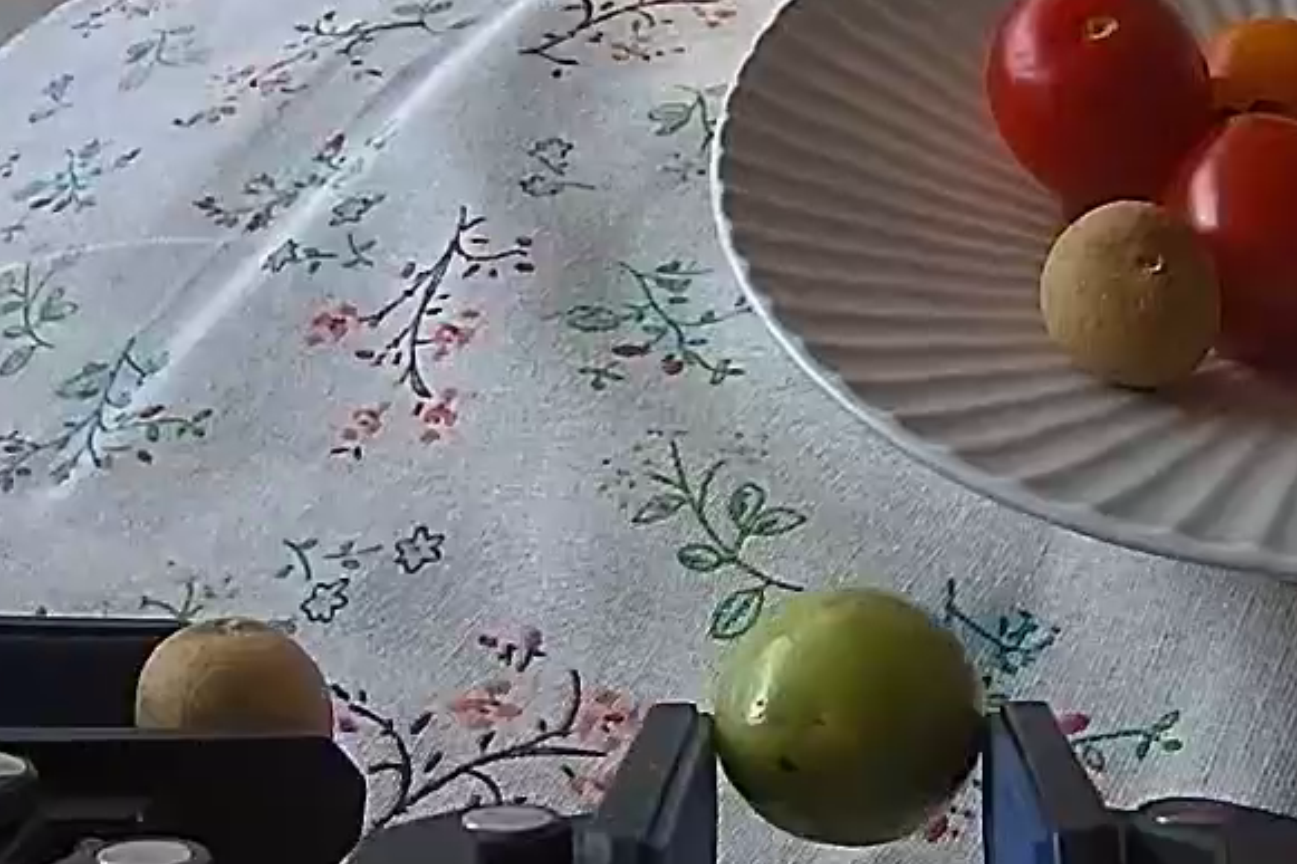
1. Spin the picture a full turn in its own plane. Which side of the green fruit at (x=849, y=713) is the brown fruit at (x=228, y=679) on then, right or left?
left
2. With x increasing rightward, is the step dx from the image centre to the brown fruit at (x=228, y=679) positive?
no
3. Which way should the green fruit at (x=849, y=713) slide to reach the nearer side edge of the photo, right or left?
right
